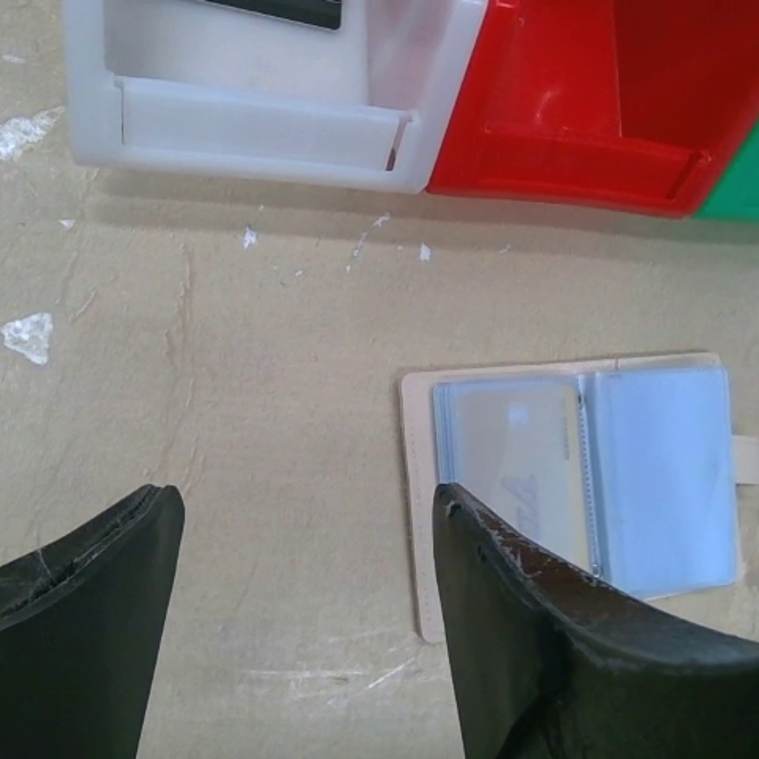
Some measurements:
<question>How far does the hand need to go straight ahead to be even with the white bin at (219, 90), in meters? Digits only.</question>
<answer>0.126</answer>
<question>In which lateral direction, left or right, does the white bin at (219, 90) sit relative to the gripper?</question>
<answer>left</answer>
